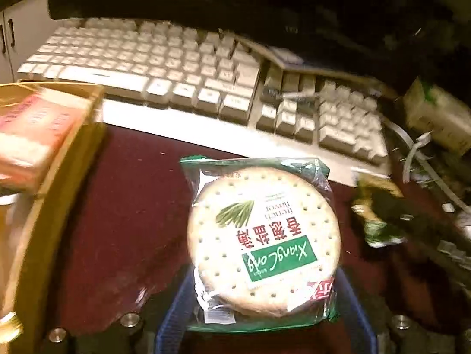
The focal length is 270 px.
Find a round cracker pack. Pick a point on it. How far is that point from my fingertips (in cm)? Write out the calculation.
Where the fingertips would meet: at (264, 271), depth ≈ 13.1 cm
Round cracker pack: at (263, 231), depth ≈ 11.4 cm
Ahead = object depth - fingertip depth = 11.4 - 13.1 = -1.7 cm
Right of the fingertips ≈ 0.0 cm
Down from the fingertips ≈ -2.2 cm
Total distance = √(ahead² + right² + down²) = √((-1.7)² + 0.0² + (-2.2)²) = 2.8 cm
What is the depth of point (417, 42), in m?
0.245
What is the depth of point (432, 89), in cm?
27.7
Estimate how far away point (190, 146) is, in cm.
20.5
